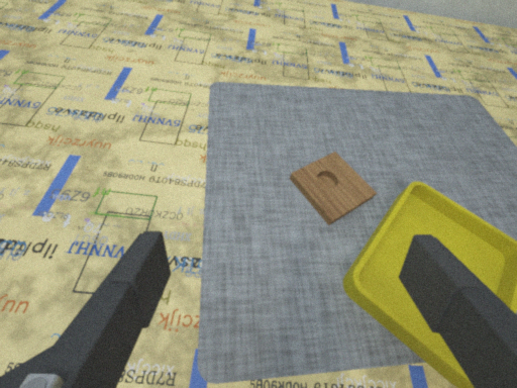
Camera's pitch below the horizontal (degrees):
57
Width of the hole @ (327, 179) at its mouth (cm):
2.2
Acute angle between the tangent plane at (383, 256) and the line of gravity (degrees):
90
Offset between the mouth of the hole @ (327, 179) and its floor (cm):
0.9
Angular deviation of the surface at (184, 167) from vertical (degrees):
90
